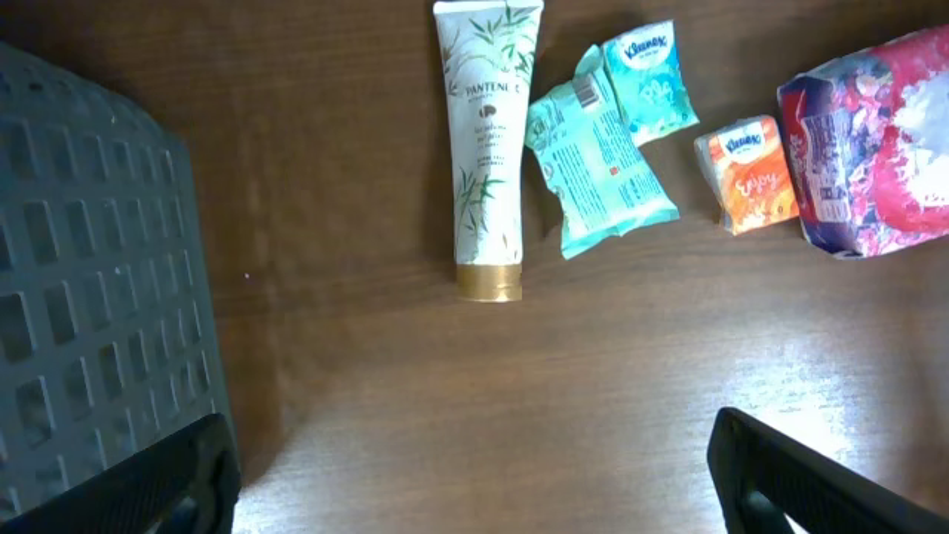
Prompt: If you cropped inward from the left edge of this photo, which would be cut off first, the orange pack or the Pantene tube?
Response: The Pantene tube

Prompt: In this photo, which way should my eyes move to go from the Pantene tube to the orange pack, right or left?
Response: Right

